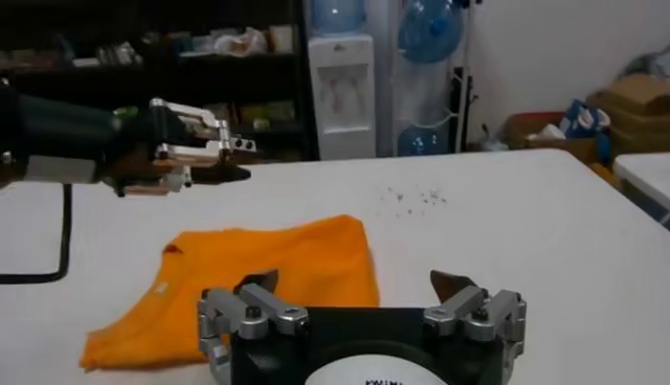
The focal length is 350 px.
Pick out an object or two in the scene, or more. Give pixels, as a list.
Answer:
- shirt (272,267)

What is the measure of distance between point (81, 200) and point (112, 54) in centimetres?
116.7

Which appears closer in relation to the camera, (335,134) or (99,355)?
(99,355)

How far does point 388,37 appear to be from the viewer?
1534mm

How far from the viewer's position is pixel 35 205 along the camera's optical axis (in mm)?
577

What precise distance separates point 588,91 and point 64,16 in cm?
264.4

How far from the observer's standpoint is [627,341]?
12.24 inches

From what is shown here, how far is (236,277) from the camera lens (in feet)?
1.334

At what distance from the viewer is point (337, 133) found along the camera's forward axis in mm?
1703

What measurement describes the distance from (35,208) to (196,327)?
434mm

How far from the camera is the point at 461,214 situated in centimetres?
47.1

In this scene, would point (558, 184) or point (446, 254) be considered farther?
point (558, 184)

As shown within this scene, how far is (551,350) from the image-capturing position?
12.18 inches

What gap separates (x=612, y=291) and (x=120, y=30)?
1747mm

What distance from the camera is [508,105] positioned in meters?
1.886

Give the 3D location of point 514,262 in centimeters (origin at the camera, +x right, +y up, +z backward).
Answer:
(20.4, -7.4, -39.6)

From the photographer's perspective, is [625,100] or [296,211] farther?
[625,100]

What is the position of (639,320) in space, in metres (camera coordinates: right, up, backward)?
(0.287, -0.117, -0.326)
